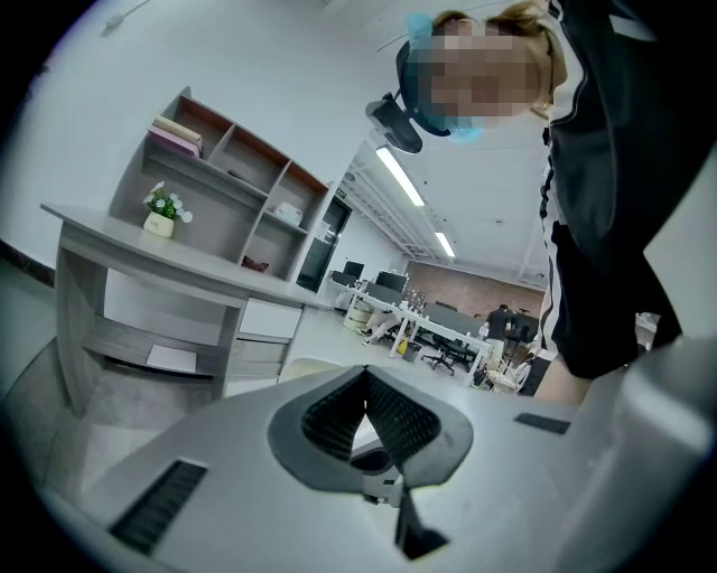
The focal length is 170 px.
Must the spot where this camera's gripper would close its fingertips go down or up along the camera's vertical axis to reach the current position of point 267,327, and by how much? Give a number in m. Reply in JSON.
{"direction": "down", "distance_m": 0.093}

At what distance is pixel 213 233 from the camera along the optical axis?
2.035 ft

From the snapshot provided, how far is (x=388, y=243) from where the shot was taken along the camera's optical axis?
5.126m

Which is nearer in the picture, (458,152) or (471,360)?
(458,152)

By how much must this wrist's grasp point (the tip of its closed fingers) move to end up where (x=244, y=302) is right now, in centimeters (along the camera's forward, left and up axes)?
(35.3, 37.4, -0.1)

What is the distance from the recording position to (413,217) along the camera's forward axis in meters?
3.778

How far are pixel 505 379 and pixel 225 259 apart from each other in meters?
2.697

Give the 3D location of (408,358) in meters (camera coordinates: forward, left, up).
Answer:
(2.686, -0.804, -1.260)

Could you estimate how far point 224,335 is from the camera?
57.2cm

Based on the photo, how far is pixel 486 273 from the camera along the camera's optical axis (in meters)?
4.123

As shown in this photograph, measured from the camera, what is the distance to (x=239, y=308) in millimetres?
470

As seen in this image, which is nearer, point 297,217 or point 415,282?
point 297,217

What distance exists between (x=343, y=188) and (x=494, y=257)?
13.826 feet

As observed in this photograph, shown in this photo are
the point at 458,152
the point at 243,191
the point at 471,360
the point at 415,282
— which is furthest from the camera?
the point at 415,282

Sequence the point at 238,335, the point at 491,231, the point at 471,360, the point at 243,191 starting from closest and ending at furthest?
the point at 238,335 < the point at 243,191 < the point at 491,231 < the point at 471,360

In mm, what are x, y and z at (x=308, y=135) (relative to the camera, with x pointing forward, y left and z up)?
(777, 315, 894)

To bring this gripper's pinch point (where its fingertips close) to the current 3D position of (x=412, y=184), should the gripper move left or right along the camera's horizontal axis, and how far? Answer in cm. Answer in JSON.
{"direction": "right", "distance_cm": 73.7}

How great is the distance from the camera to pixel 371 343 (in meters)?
2.942

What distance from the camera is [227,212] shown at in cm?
64.0

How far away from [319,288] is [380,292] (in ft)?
6.102

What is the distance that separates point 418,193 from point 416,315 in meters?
1.887

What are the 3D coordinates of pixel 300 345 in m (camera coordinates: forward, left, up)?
(1.835, 0.709, -0.701)

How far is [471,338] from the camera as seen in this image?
1.843m

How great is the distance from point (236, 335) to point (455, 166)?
296.2 cm

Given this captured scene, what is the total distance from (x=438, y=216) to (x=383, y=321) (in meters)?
2.582

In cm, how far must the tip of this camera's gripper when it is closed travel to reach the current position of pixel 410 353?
292.8
